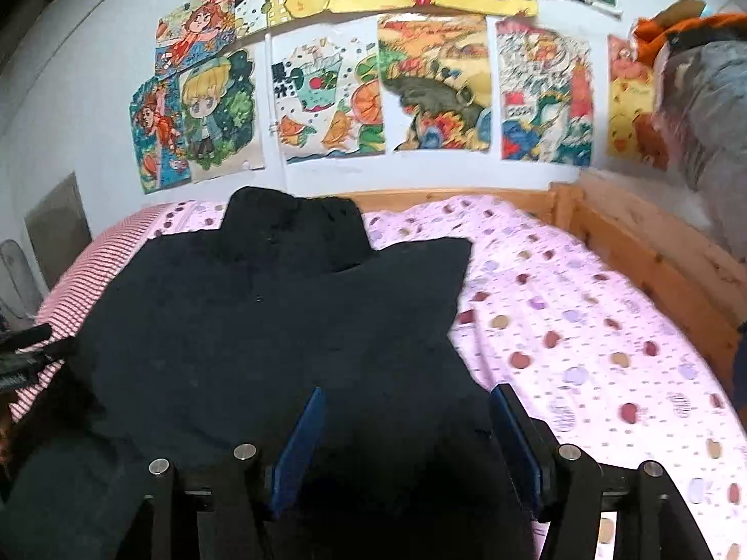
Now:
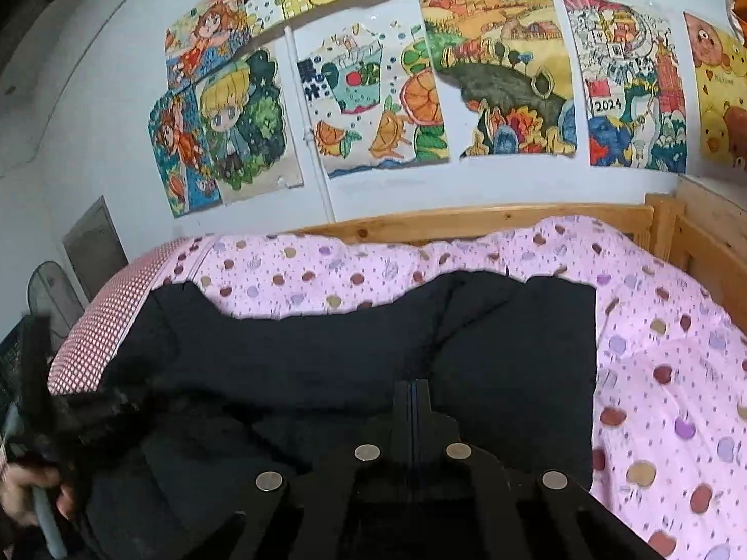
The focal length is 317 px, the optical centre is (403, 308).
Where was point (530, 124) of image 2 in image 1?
[453, 126]
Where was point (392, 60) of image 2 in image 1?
[348, 70]
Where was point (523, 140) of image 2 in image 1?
[446, 139]
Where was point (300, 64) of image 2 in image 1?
[274, 66]
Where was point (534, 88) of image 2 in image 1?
[459, 98]
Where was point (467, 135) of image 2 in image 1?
[401, 133]
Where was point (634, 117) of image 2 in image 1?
[543, 121]
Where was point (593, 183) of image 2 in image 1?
[504, 173]
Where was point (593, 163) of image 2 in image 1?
[504, 158]
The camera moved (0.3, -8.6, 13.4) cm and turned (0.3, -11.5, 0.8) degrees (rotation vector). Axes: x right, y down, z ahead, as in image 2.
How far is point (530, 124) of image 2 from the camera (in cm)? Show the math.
In image 1: (453, 126)
Lens distortion: too large to triangulate
Estimated depth ≈ 47.8 cm
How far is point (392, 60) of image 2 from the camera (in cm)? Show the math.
In image 1: (348, 70)
Lens distortion: too large to triangulate
Estimated depth ≈ 45.1 cm
